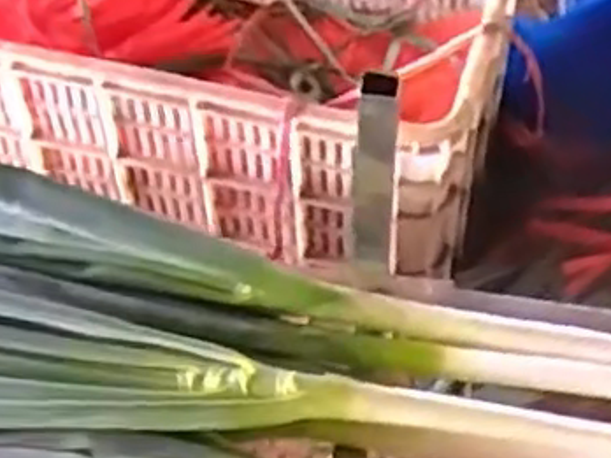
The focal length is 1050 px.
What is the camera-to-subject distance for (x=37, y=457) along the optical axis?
66.4 centimetres

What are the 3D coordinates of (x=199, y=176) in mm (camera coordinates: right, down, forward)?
(-93, -46, 926)

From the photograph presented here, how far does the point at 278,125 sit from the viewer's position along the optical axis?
2.757 ft

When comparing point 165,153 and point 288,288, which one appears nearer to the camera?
point 288,288

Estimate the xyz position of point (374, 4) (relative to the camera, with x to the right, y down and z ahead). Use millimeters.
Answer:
(77, -251, 1164)

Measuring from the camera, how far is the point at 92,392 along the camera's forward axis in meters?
0.689

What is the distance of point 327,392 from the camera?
700mm

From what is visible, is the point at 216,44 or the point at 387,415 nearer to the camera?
the point at 387,415

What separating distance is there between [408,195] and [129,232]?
23.8 centimetres

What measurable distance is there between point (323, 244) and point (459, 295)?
169mm

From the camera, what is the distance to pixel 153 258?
30.02 inches

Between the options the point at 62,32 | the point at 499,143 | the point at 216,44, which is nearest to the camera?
the point at 62,32

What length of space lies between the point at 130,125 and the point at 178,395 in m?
0.298

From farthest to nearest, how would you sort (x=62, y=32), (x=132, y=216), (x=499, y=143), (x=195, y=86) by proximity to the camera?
(x=499, y=143), (x=62, y=32), (x=195, y=86), (x=132, y=216)

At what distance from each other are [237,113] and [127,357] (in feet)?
0.762

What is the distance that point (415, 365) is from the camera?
0.760 metres

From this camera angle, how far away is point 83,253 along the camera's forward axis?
766mm

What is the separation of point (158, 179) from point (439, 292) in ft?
0.918

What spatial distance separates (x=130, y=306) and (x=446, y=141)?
268mm

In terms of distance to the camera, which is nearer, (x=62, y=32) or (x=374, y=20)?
(x=62, y=32)

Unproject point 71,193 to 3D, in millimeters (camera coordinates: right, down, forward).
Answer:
(-164, -25, 744)

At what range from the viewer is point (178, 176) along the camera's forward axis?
0.936 m

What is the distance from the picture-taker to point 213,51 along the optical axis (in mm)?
1081
